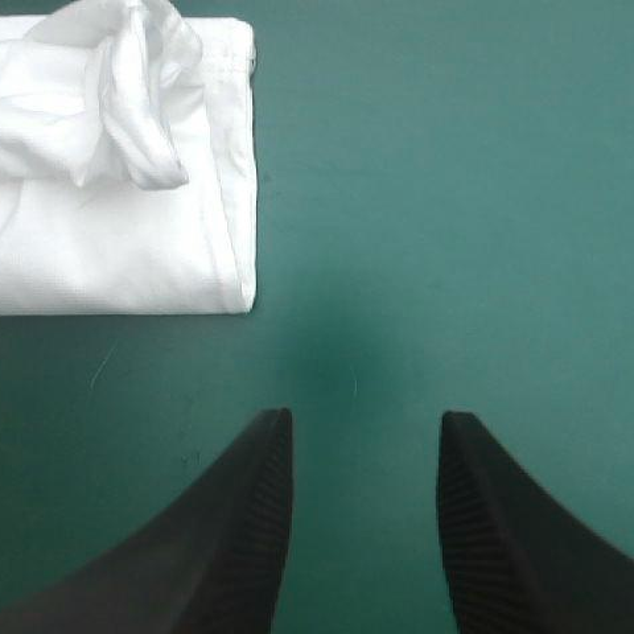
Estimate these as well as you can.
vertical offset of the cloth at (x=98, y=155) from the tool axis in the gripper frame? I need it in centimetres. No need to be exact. up: 3 centimeters
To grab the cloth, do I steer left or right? left
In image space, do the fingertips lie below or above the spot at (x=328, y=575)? above
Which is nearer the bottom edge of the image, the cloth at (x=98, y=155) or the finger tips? the finger tips
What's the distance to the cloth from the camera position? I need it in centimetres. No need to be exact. approx. 26 centimeters
